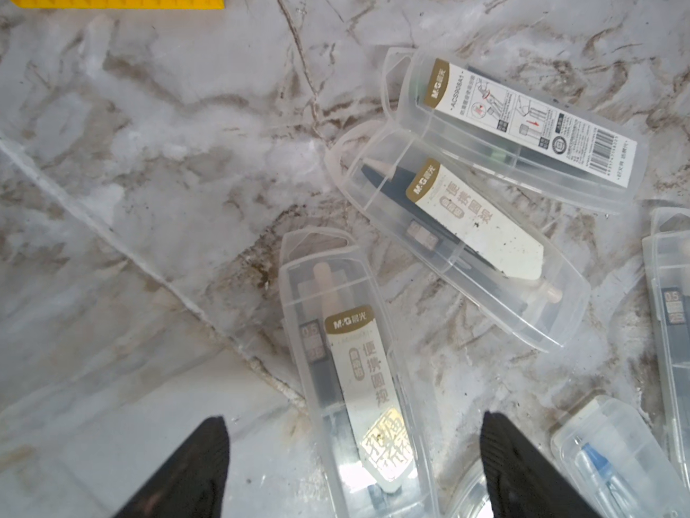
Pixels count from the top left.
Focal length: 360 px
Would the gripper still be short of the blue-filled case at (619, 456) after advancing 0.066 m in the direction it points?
no
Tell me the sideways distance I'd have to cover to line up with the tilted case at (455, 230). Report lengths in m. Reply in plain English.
With respect to the gripper tips, the lateral displacement of the tilted case at (455, 230) is 0.046 m to the right.
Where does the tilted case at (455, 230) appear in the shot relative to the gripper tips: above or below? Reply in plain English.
In the shot, the tilted case at (455, 230) is above the gripper tips.
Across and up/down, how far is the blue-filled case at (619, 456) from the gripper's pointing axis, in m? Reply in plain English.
Aligning the claw with the blue-filled case at (619, 456) in the gripper's frame takes 0.132 m to the right and 0.088 m down.
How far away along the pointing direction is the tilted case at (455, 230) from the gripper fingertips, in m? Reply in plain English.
The forward distance from the fingertips along the gripper's axis to the tilted case at (455, 230) is 0.089 m.
